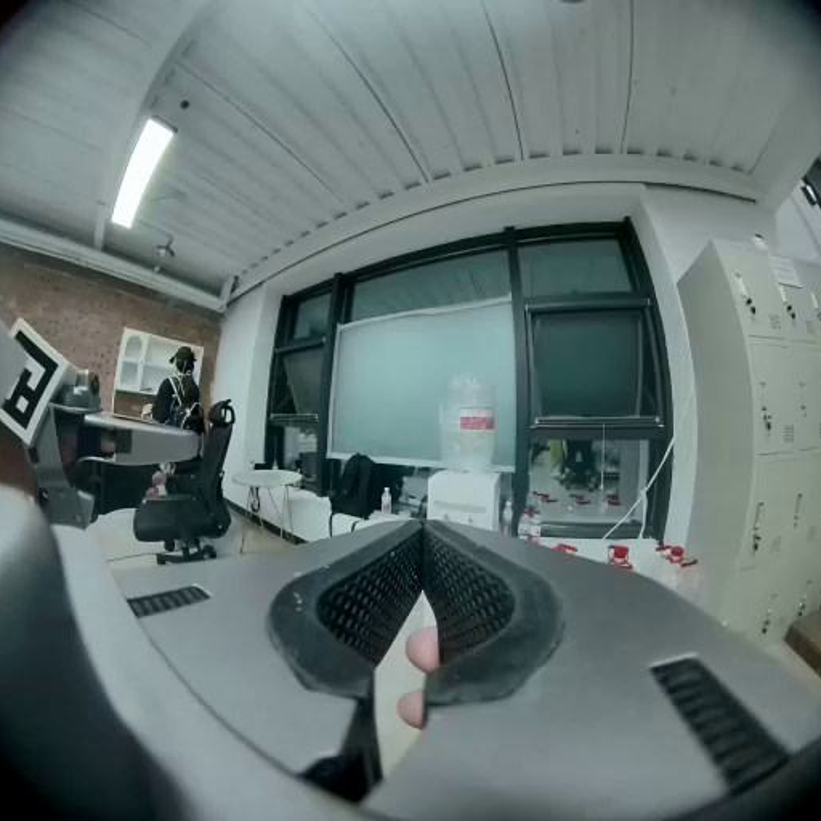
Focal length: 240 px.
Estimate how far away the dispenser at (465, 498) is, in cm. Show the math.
True size ≈ 31.1 cm
Opposite edges: (429, 497), (500, 500)
Size in pixels = √((500 - 429)² + (500 - 497)²) = 71 px
Depth = focal length · true size / size in pixels = 240 · 31.1 / 71 = 105.1 cm
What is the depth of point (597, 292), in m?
1.31
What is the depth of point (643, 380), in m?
1.26
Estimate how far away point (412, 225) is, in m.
1.65
